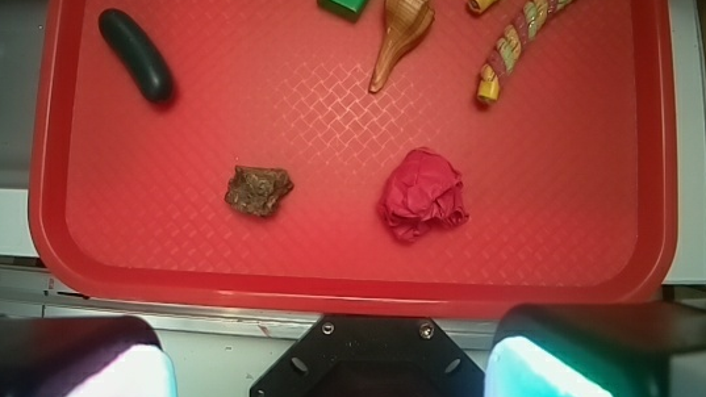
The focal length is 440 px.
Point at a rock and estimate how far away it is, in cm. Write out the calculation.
Location: (258, 189)
Opposite edges: (228, 190), (288, 194)
Size in pixels = √((288 − 228)² + (194 − 190)²) = 60 px
Real size ≈ 3.7 cm
Depth = focal length × real size ÷ size in pixels = 440 × 3.7 ÷ 60 = 27.1 cm
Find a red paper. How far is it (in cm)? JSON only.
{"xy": [422, 195], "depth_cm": 23.9}
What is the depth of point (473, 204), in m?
0.28
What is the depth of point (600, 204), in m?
0.28
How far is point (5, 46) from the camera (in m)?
0.30
